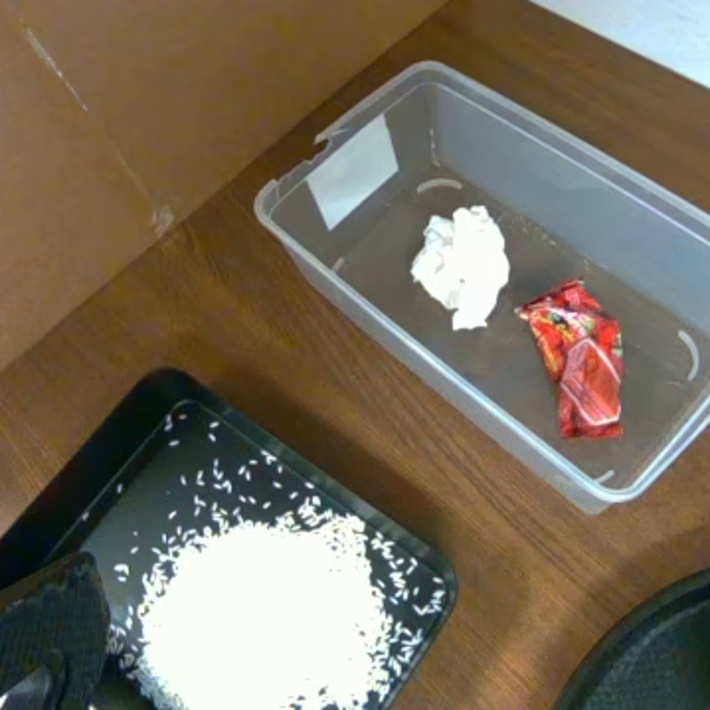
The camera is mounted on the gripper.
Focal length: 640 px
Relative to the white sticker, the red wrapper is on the right in the image.
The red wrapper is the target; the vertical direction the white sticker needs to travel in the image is down.
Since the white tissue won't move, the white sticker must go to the right in the image to meet it.
